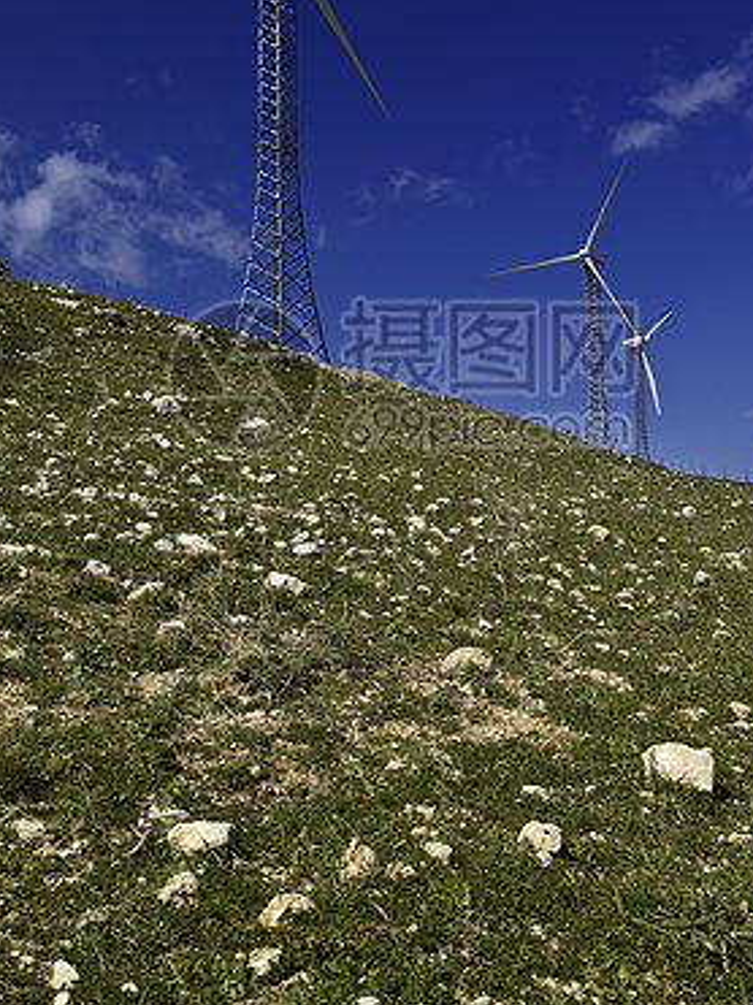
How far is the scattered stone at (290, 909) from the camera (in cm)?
555.9
